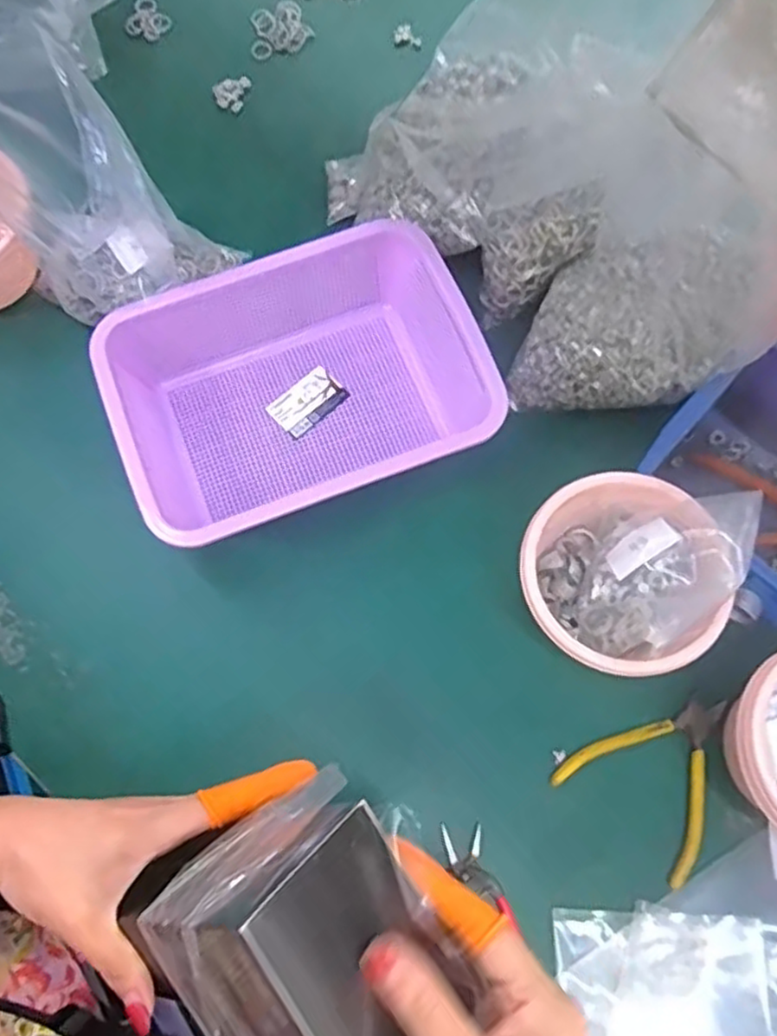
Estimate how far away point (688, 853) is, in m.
0.550
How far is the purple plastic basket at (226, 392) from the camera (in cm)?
60.4
